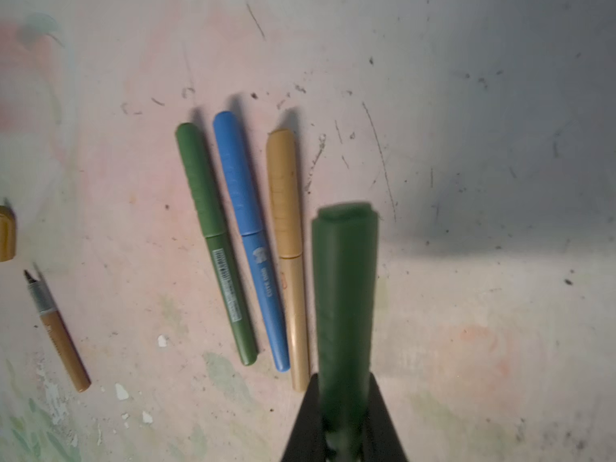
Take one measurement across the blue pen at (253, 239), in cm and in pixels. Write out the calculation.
Actual span: about 14.0 cm
Opposite edges: (223, 111), (284, 371)
Span in pixels = sqrt((284 - 223)^2 + (371 - 111)^2) = 267 px
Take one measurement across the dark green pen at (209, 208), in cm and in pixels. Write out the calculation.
Actual span: about 14.0 cm
Opposite edges: (185, 123), (253, 362)
Span in pixels = sqrt((253 - 185)^2 + (362 - 123)^2) = 248 px
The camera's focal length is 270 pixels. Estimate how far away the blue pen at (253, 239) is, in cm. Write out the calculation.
Distance = focal length * actual span / span in pixels = 270 * 14.0 / 267 = 14.2 cm
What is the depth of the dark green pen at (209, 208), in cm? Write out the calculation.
Distance = focal length * actual span / span in pixels = 270 * 14.0 / 248 = 15.2 cm
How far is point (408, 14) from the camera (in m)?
0.109
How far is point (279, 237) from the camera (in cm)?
14.0
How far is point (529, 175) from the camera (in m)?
0.105
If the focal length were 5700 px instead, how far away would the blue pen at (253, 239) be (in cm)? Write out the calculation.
Distance = focal length * actual span / span in pixels = 5700 * 14.0 / 267 = 298.9 cm
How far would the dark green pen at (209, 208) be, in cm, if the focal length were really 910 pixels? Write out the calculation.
Distance = focal length * actual span / span in pixels = 910 * 14.0 / 248 = 51.4 cm
